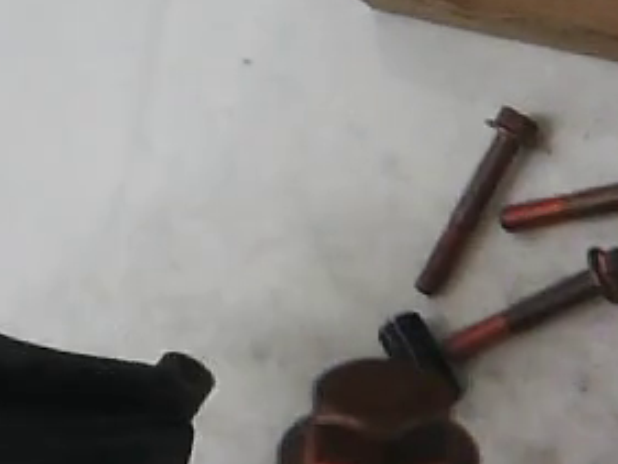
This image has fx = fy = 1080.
Query: Is it the case that the point at <498, 456> lies farther from the camera than the held bolt seen at <379, 443>?
Result: yep
Query: Is it the case that the point at <555, 115> lies farther from the camera than the point at <133, 102>?
Result: nope
Query: Is it the case that the point at <506, 225> lies farther from the camera than the point at <276, 144>?
Result: nope
Query: Camera-to-point at <328, 69> range? [mm]
Result: I'd say 454 millimeters.
Query: Give the depth of the point at <346, 300> relative to the camera. [mm]
Result: Looks like 419 millimeters.
